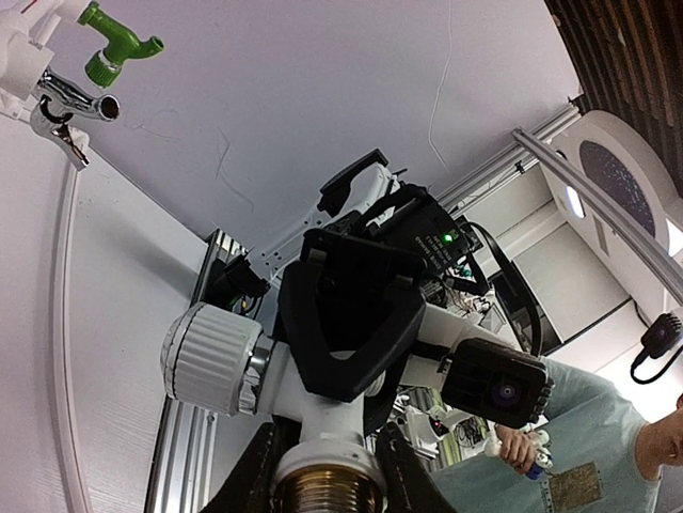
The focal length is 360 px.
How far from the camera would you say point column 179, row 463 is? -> Close to 18.3 in.
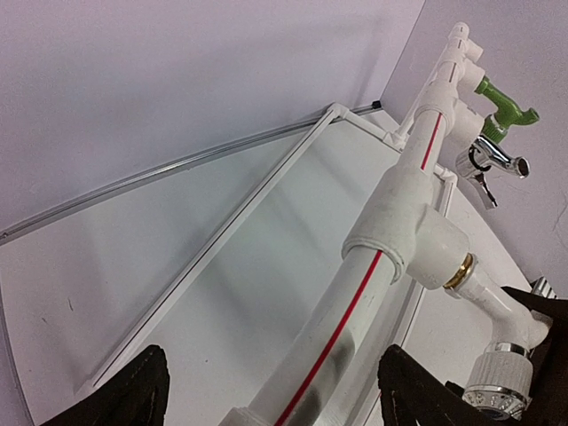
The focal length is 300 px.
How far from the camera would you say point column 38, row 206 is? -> Close to 20.0 in.
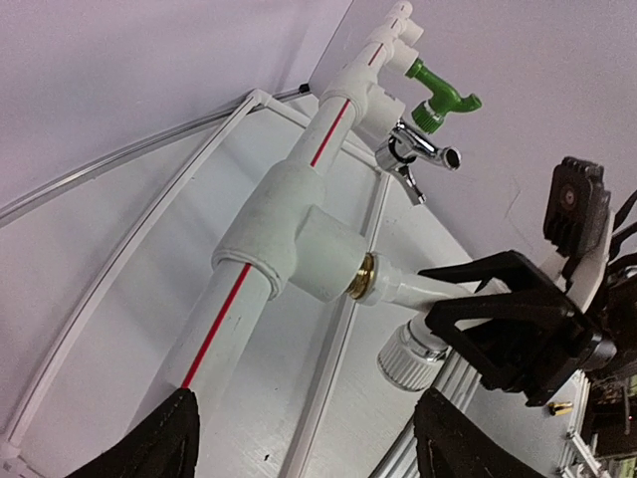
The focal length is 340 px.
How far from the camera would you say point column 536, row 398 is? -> Close to 6.3 in.
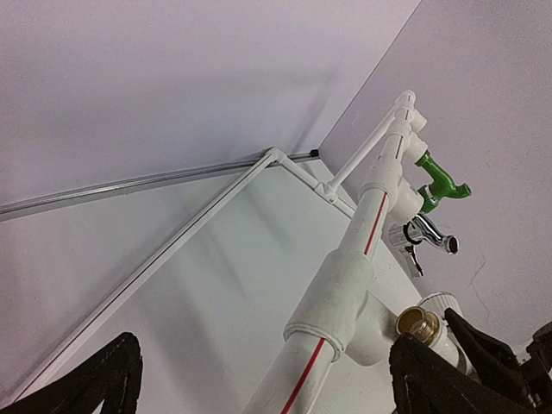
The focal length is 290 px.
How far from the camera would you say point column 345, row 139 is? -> Close to 36.6 in.
